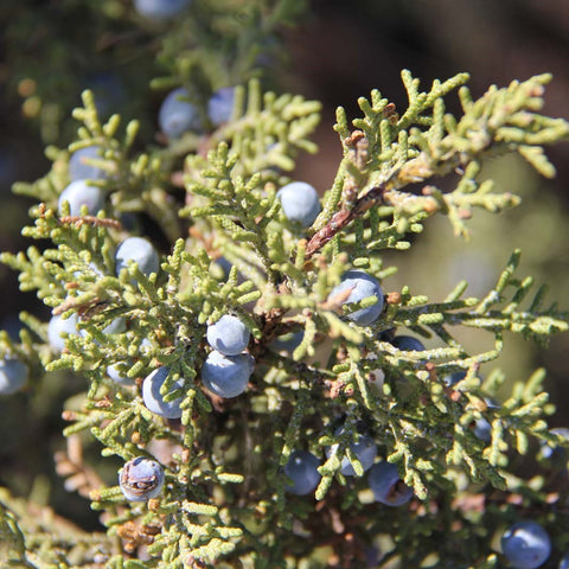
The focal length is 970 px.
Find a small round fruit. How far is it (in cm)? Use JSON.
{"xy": [358, 294], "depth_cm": 14.7}
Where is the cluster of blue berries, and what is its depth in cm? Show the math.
Position in the image: (365, 456)
Edge pixels: (285, 466), (411, 490)
Size in the image = sqrt((411 - 285)^2 + (490 - 466)^2) = 128 px
Real size ≈ 2.2 cm
Distance = focal length * real size / size in the image = 970 * 2.2 / 128 = 16.7 cm
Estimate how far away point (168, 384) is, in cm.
14.7
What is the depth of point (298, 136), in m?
0.189
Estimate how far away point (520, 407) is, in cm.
16.5
